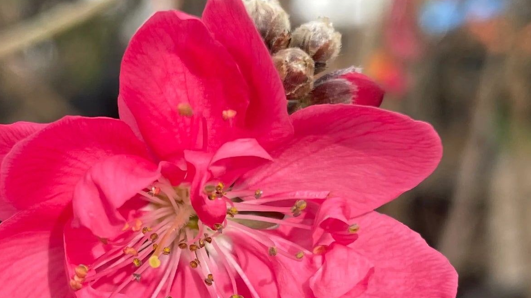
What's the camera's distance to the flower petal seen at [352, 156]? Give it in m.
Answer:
Depth: 0.080 m.
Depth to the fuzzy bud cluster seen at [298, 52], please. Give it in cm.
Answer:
Estimated at 8.0 cm.
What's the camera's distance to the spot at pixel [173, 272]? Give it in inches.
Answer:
Roughly 3.5 in from the viewpoint.
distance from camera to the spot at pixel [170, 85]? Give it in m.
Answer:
Estimated at 0.079 m.
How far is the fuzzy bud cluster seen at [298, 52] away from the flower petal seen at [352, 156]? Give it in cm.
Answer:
Somewhere around 1.0 cm.
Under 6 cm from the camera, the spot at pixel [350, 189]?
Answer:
No.
